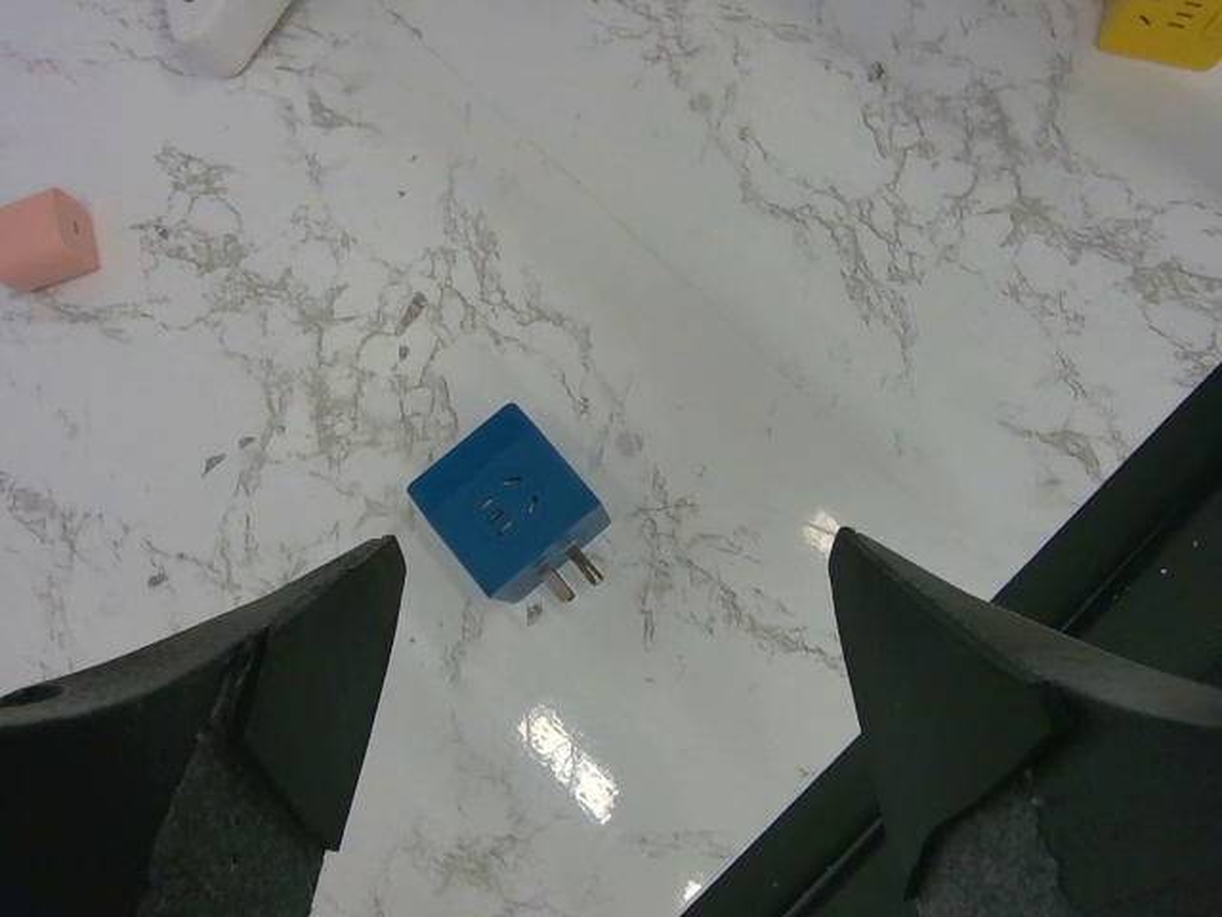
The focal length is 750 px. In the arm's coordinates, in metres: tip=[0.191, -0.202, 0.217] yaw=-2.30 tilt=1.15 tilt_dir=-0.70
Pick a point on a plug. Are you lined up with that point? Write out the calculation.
Plug: at (508, 507)
Going straight down, the gripper lands at: (655, 620)
Gap right in the picture ≈ -0.056 m
Gap up in the picture ≈ 0.041 m
Picture right, in the arm's axes = (cos(yaw), sin(yaw)) = (cos(-2.30), sin(-2.30)) = (-0.666, -0.746)
Picture up, in the arm's axes = (-sin(yaw), cos(yaw)) = (0.746, -0.666)
Move = gap right · picture right + gap up · picture up = -0.056 · (-0.666, -0.746) + 0.041 · (0.746, -0.666) = (0.068, 0.014) m
New position = tip + move = (0.191, -0.202) + (0.068, 0.014) = (0.259, -0.188) m
Length of the move = √(0.068² + 0.014²) = 0.069 m
Lined up (within 0.02 m)? 0.069 ≥ 0.02, so no
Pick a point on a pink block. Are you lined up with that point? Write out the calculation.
Pink block: at (42, 239)
Going straight down, the gripper lands at: (655, 620)
Gap right in the picture ≈ -0.312 m
Gap up in the picture ≈ 0.193 m
Picture right, in the arm's axes = (cos(yaw), sin(yaw)) = (cos(-2.30), sin(-2.30)) = (-0.666, -0.746)
Picture up, in the arm's axes = (-sin(yaw), cos(yaw)) = (0.746, -0.666)
Move = gap right · picture right + gap up · picture up = -0.312 · (-0.666, -0.746) + 0.193 · (0.746, -0.666) = (0.352, 0.104) m
New position = tip + move = (0.191, -0.202) + (0.352, 0.104) = (0.543, -0.098) m
Length of the move = √(0.352² + 0.104²) = 0.367 m
Lined up (within 0.02 m)? 0.367 ≥ 0.02, so no
